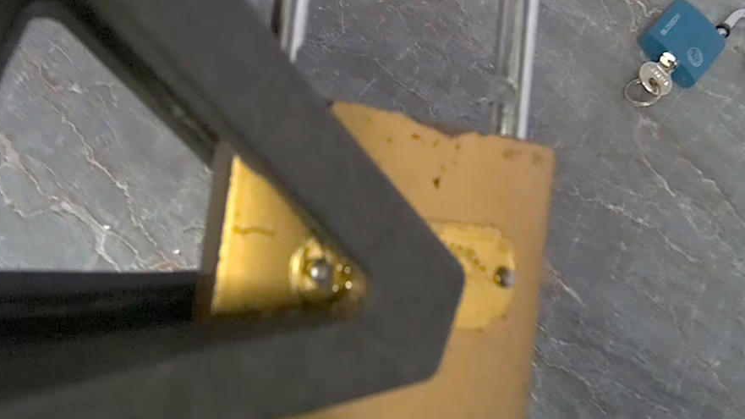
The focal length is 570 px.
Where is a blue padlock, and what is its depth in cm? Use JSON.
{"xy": [682, 33], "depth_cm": 31.8}
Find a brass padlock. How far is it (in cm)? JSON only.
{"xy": [479, 181], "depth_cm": 8.8}
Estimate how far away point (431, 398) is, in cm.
8.3
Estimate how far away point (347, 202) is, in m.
0.065
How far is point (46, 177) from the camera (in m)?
0.266
